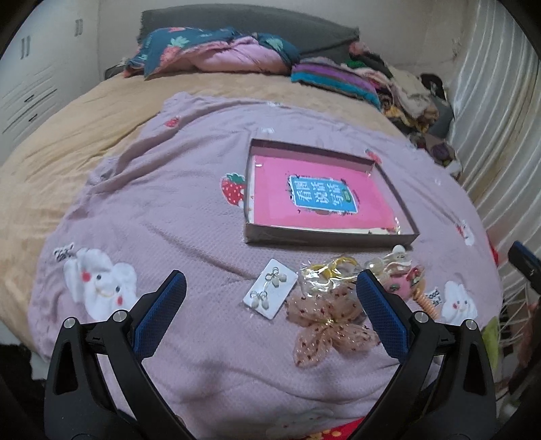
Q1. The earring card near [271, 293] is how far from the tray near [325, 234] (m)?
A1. 0.104 meters

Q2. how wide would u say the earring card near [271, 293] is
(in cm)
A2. 4.0 centimeters

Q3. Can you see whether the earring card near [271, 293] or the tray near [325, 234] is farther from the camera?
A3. the tray

